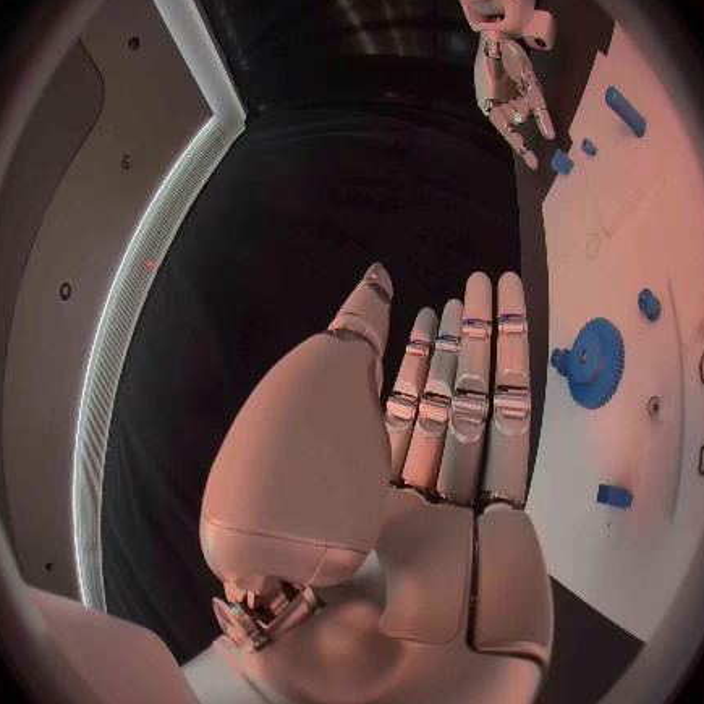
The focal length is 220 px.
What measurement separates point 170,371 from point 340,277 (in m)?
0.746

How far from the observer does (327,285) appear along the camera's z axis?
2.222 ft

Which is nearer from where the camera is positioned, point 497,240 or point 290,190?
point 497,240

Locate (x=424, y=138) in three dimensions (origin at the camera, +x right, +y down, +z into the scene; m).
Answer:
(0.331, -0.794, 0.805)

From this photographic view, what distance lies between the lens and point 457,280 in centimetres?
61.0

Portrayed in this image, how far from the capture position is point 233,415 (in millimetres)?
619

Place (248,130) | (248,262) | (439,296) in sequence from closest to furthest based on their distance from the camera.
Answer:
1. (439,296)
2. (248,262)
3. (248,130)

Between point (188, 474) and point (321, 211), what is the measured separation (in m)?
0.905

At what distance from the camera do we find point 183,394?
67.7cm

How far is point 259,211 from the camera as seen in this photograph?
2.754ft

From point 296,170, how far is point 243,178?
33.2 cm

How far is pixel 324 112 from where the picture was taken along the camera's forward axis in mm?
1002

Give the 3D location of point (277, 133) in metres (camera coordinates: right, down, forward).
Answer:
(-0.446, -1.039, 1.024)

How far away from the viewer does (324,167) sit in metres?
0.844

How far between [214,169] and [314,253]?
106.8 cm

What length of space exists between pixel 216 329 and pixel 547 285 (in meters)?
0.908

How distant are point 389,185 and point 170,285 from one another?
1.069 m

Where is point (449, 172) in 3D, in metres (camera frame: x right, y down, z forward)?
(0.389, -0.585, 0.729)

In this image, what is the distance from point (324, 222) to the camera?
750 mm

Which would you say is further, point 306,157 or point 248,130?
point 248,130

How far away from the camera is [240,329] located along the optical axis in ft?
2.282

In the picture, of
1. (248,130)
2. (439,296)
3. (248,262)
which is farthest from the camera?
(248,130)

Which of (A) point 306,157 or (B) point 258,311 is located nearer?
(B) point 258,311
